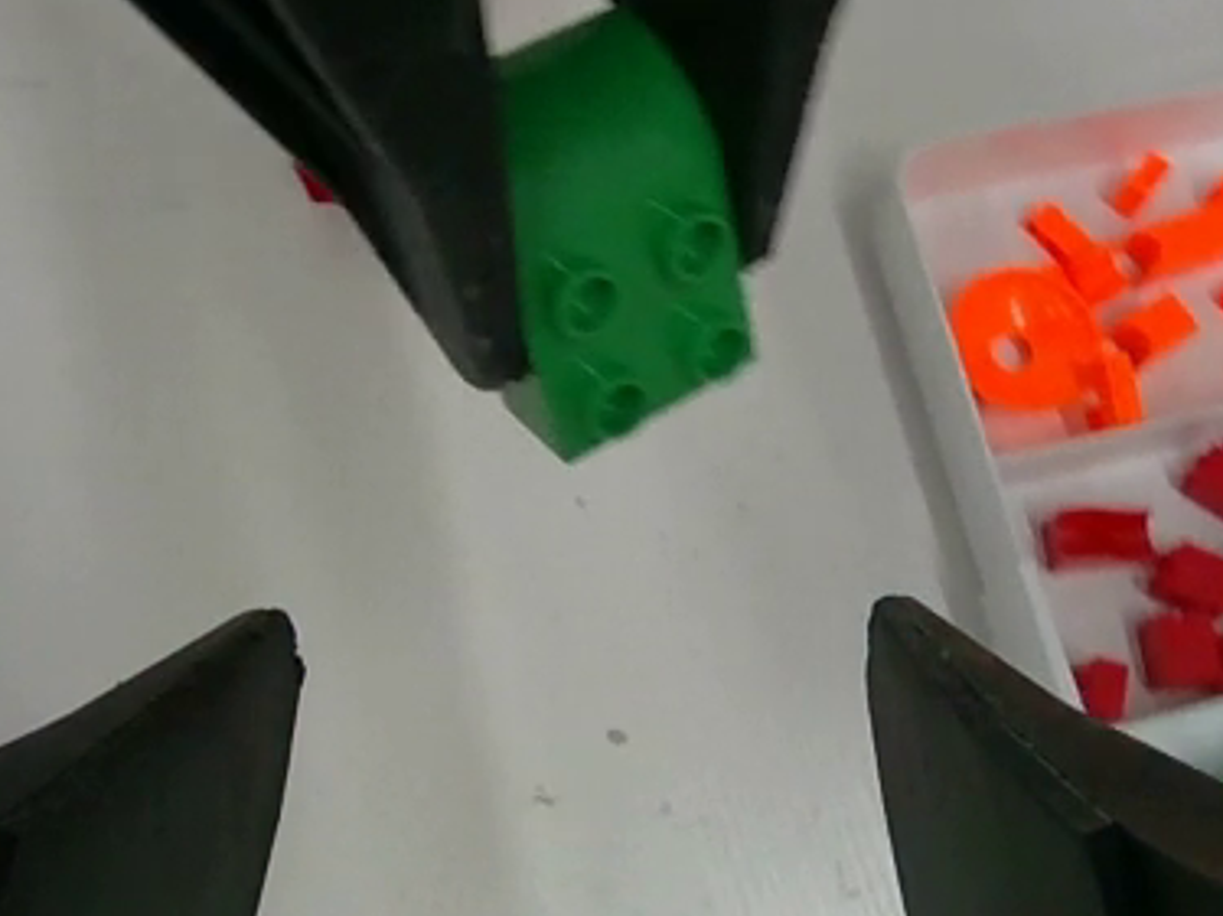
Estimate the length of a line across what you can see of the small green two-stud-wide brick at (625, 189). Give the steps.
Physical size: about 5.2 cm
Endpoints: (622, 14), (630, 428)
Size in pixels = sqrt((630 - 622)^2 + (428 - 14)^2) = 414 px
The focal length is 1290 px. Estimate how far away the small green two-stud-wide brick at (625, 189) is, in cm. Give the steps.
Distance from the camera = focal length * physical size / size in pixels = 1290 * 5.2 / 414 = 16.2 cm
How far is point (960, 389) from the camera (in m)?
0.37
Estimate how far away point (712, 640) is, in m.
0.38
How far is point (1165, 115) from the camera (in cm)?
41.1
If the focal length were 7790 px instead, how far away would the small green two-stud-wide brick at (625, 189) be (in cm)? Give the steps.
Distance from the camera = focal length * physical size / size in pixels = 7790 * 5.2 / 414 = 97.8 cm
